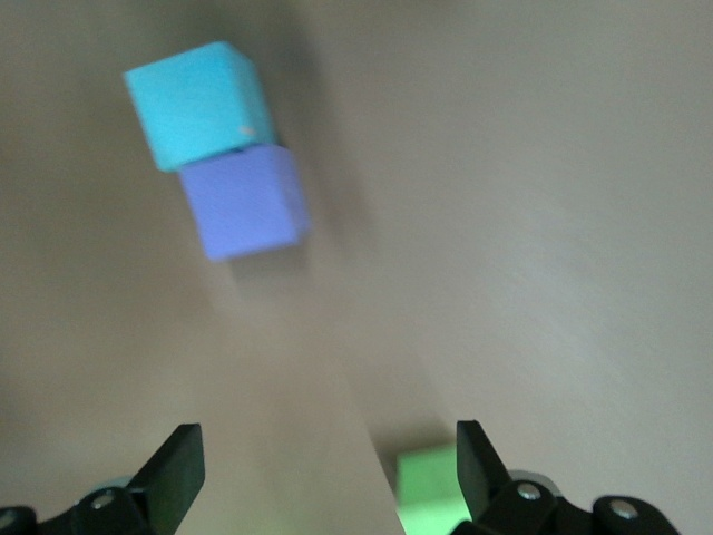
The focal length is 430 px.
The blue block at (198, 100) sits 25.3 cm from the camera.
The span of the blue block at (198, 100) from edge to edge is 8.3 cm.
